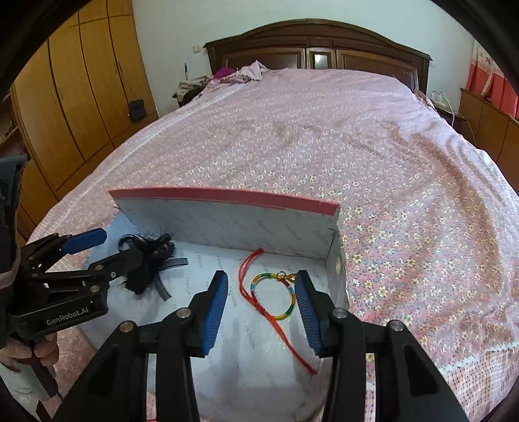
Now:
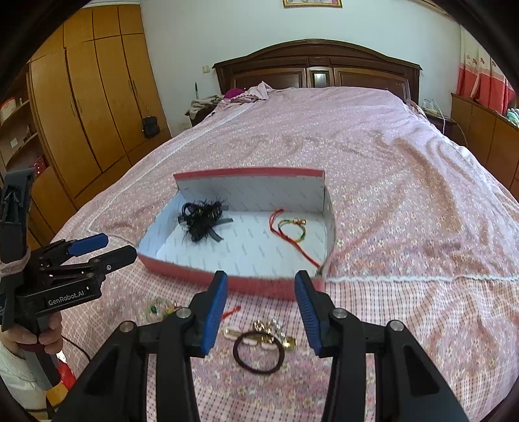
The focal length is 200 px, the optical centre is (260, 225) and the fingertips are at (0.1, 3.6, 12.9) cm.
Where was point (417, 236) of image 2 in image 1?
[454, 302]
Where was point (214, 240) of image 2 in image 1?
[160, 296]
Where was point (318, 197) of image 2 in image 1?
[320, 240]
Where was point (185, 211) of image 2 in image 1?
[122, 246]
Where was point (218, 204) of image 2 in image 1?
[165, 240]
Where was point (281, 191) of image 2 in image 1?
[260, 226]
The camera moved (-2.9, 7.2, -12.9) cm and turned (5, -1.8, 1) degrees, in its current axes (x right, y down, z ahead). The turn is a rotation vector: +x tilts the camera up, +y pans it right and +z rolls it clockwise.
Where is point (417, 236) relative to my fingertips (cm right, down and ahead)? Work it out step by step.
Same point in image 1: (454, 302)
Lens distortion: too large to triangulate
Estimated depth ≈ 23.8 cm
Right of the camera ≈ 24.5 cm
Down from the camera ≈ 1.8 cm
Offset = (right, down, depth) − fingertips = (24.5, 1.8, 23.8) − (0.1, 3.6, 12.9) = (24.4, -1.8, 10.9) cm
Between the fingers? no
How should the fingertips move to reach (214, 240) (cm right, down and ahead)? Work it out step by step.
Same point in image 1: (160, 296)
Lens distortion: too large to triangulate
Estimated depth ≈ 31.5 cm
Right of the camera = (x − centre x) × depth / focal length = (214 − 260) × 31.5 / 200 = -7.2 cm
Down from the camera = (y − centre y) × depth / focal length = (240 − 225) × 31.5 / 200 = 2.4 cm
Offset = (right, down, depth) − fingertips = (-7.2, 2.4, 31.5) − (0.1, 3.6, 12.9) = (-7.3, -1.2, 18.6) cm
Between the fingers? no
